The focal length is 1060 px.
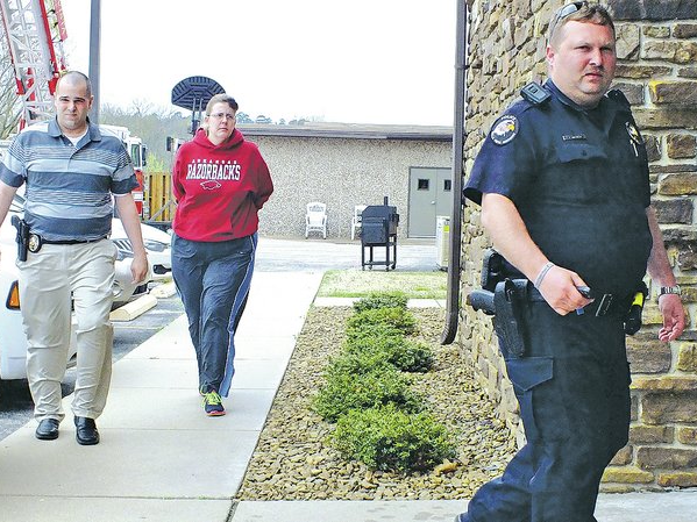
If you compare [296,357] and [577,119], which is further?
[296,357]

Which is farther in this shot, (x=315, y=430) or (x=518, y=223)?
(x=315, y=430)

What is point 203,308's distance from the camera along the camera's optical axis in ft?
22.5

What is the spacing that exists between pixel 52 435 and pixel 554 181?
12.2 feet

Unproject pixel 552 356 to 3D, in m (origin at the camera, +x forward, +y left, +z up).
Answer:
(3.28, -0.62, -0.29)

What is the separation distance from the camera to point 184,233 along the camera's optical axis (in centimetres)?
683

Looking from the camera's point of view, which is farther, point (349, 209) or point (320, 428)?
point (349, 209)

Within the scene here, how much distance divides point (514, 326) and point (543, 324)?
9cm

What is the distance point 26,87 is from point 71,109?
18768 millimetres

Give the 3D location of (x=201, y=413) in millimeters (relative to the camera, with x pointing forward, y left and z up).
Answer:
(6876, 951, -989)

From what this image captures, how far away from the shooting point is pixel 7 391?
7.64m

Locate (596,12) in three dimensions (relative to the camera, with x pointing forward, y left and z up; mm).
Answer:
(3445, -794, 799)

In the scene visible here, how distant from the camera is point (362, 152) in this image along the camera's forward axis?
111 feet

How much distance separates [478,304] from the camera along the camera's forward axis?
3.65 m

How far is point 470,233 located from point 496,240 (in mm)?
4936

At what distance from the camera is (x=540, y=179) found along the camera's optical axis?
3.37 m

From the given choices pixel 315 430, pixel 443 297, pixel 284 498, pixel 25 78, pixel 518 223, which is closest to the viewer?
pixel 518 223

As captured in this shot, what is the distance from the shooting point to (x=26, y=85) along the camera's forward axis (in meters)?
23.4

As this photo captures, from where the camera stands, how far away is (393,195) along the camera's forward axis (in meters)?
33.9

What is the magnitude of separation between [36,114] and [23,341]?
56.6 feet

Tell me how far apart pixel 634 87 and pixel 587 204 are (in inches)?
71.4

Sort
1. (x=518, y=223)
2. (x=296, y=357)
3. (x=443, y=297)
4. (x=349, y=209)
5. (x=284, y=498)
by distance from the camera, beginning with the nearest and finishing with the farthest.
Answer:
(x=518, y=223), (x=284, y=498), (x=296, y=357), (x=443, y=297), (x=349, y=209)

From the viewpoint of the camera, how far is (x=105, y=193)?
19.3 ft
